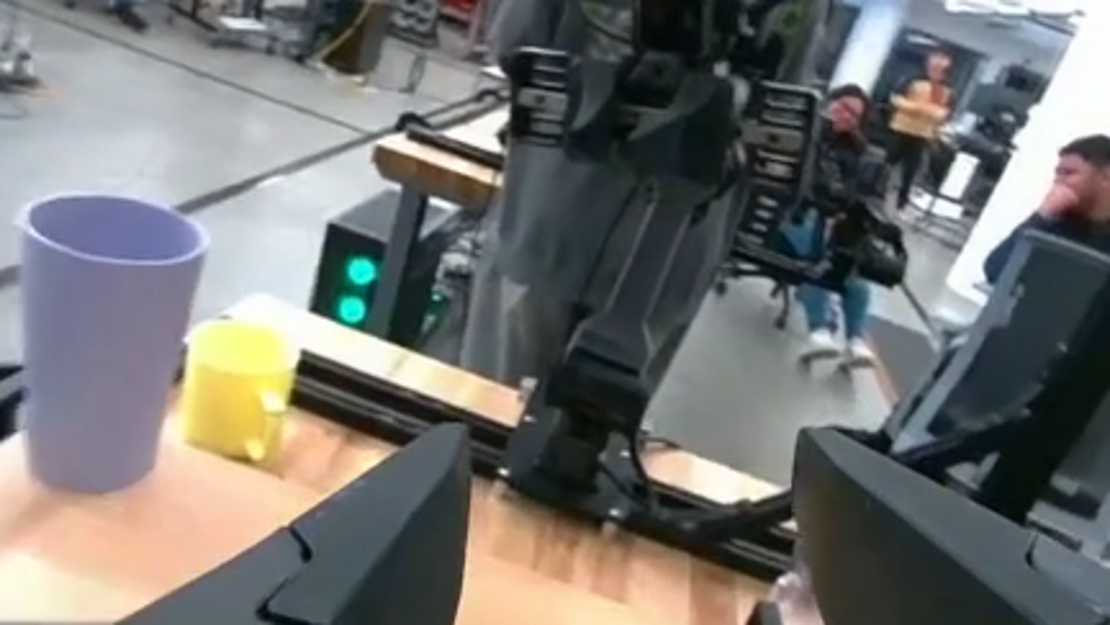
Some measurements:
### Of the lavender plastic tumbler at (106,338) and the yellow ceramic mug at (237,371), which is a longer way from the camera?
Probably the yellow ceramic mug.

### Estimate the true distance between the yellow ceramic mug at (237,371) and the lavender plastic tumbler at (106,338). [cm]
Roughly 27.3 centimetres in a straight line.

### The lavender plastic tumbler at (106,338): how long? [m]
0.144 metres, roughly.

